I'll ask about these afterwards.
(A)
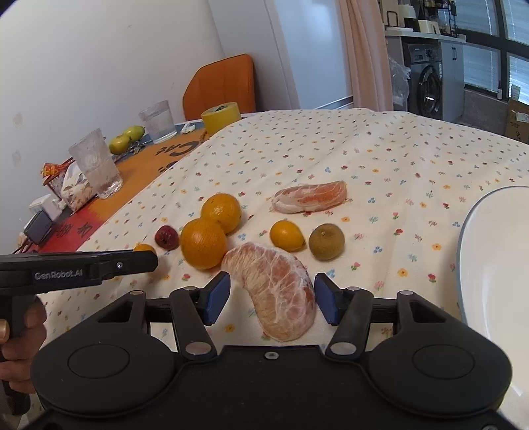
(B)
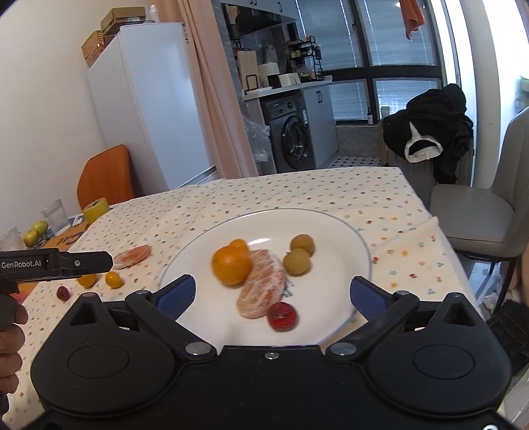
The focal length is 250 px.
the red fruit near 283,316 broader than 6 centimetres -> No.
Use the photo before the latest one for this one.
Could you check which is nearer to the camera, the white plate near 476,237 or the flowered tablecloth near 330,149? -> The white plate.
